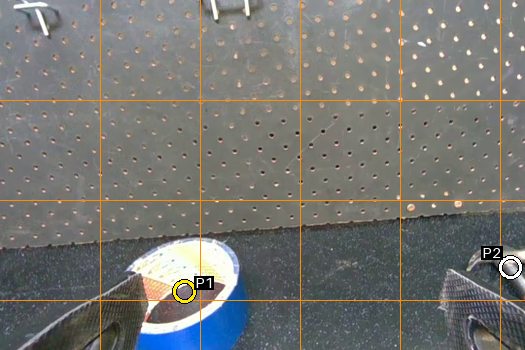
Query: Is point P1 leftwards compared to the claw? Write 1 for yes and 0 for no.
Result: 1
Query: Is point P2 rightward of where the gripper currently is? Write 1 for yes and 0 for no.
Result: 1
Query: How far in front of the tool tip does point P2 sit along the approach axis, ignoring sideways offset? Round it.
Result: Roughly 0.13 meters ahead of the tips.
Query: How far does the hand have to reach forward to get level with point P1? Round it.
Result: Approximately 0.13 meters.
